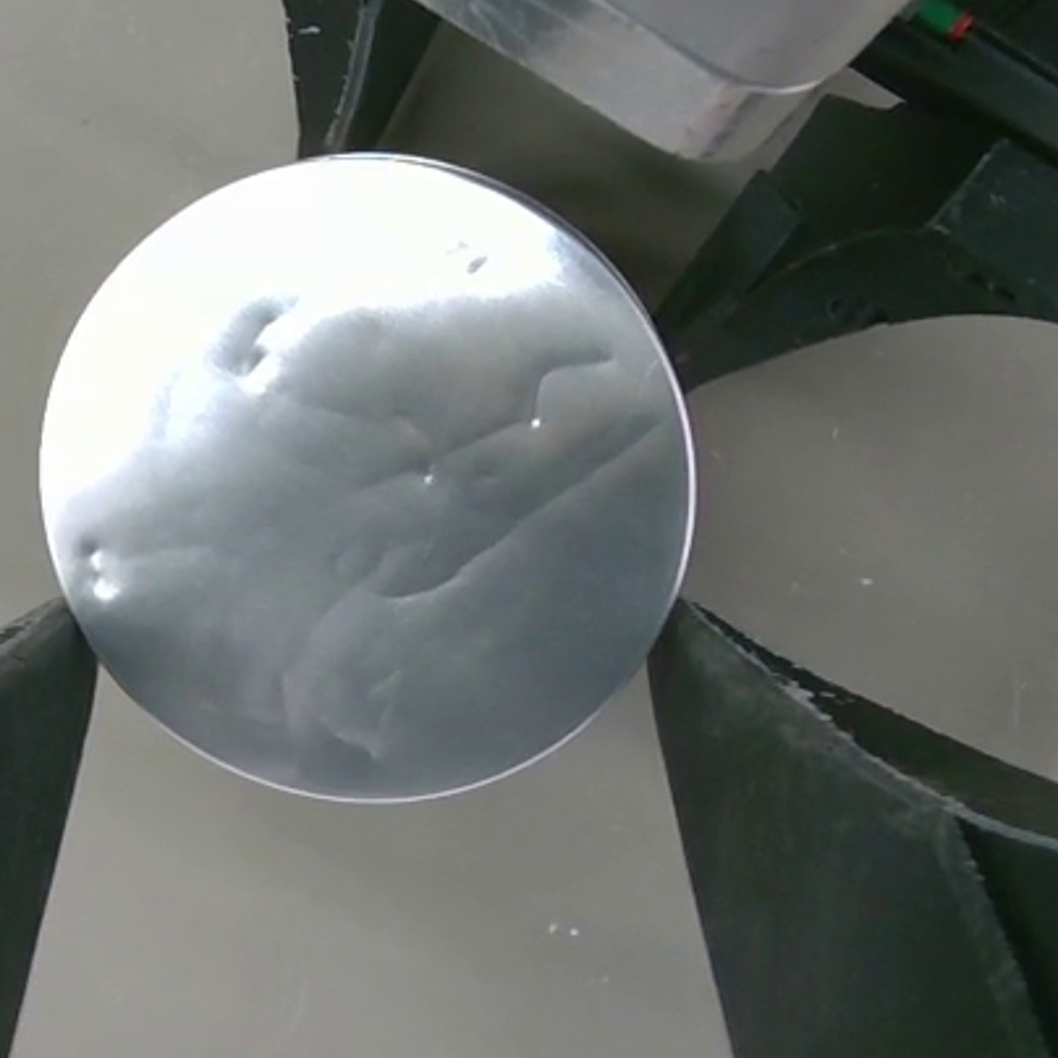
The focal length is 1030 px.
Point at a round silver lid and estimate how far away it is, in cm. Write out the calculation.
Location: (370, 441)
Endpoints: (238, 185), (496, 775)
Span in pixels = √((496 - 238)² + (775 - 185)²) = 644 px
Physical span ≈ 8.2 cm
Depth = focal length · physical span / span in pixels = 1030 · 8.2 / 644 = 13.1 cm
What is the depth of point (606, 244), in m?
0.218
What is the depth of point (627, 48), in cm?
6.2
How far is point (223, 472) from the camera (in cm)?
13.0
